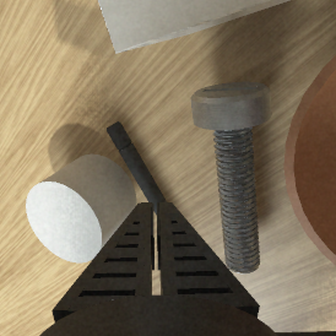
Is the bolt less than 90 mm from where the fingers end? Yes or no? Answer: Yes
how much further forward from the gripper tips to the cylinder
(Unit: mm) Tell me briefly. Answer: Around 34 mm to go.
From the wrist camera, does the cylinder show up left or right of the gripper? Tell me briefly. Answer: My answer: left.
